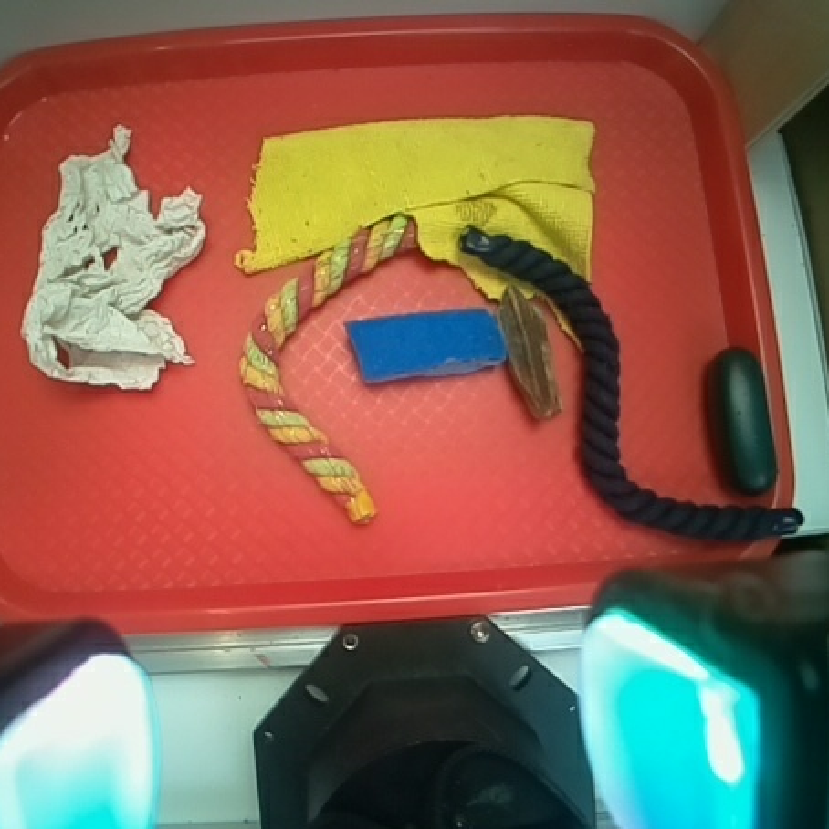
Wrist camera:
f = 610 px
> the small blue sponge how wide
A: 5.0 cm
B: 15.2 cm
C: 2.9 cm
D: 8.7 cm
C
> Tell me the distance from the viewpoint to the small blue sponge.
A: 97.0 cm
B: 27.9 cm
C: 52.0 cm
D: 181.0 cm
B
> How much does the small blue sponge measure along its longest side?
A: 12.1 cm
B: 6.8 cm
B
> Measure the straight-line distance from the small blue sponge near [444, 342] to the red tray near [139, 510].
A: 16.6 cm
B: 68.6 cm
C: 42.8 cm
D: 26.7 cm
A
